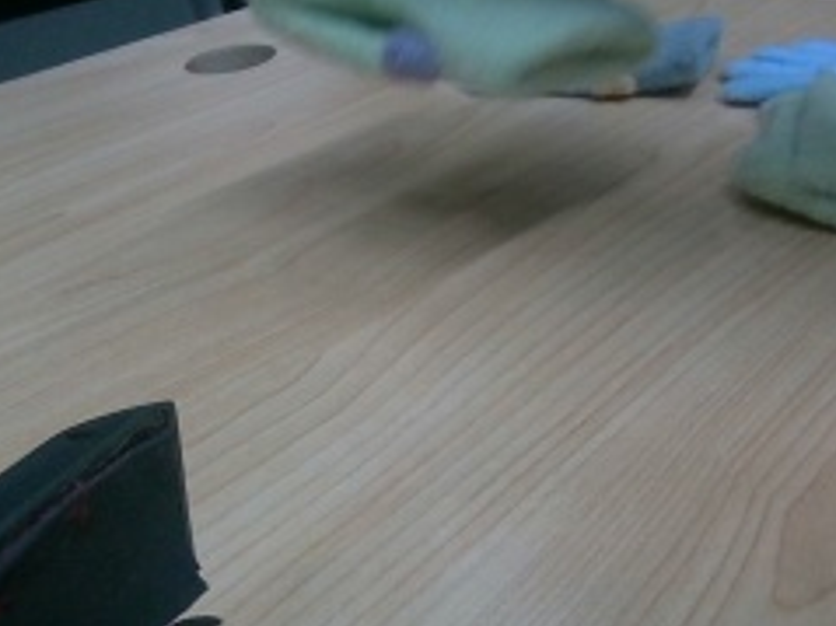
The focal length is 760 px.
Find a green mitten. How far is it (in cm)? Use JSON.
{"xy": [498, 40], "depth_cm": 20.9}
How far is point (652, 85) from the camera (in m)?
0.33
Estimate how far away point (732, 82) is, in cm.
31.9
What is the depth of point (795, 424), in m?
0.18
